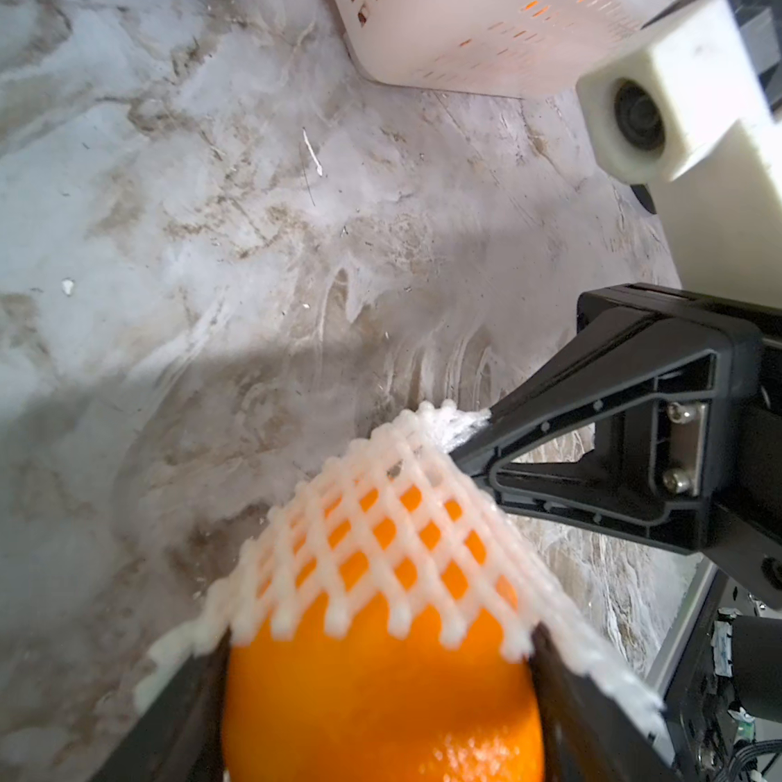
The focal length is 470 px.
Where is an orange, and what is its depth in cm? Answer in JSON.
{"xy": [368, 706], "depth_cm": 7.1}
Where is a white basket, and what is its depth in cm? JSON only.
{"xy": [493, 24], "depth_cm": 17.8}
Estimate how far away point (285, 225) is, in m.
0.172
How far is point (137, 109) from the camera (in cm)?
14.4
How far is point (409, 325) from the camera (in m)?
0.206
